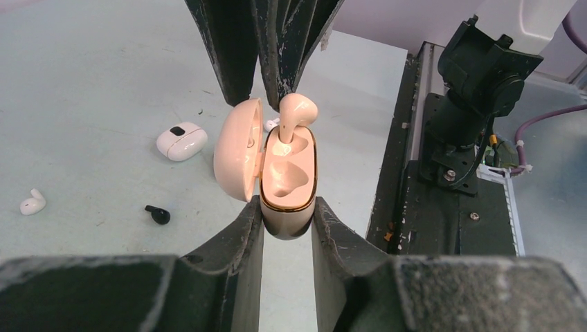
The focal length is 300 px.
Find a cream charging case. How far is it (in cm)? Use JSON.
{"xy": [284, 167], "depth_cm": 12.2}
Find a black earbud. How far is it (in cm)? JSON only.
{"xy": [160, 214], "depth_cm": 28.4}
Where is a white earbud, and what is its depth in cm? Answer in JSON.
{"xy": [33, 204], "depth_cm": 27.7}
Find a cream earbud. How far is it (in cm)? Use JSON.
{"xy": [298, 108], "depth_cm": 13.0}
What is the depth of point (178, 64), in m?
0.48
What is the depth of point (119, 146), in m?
0.35
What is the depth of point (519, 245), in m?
0.32
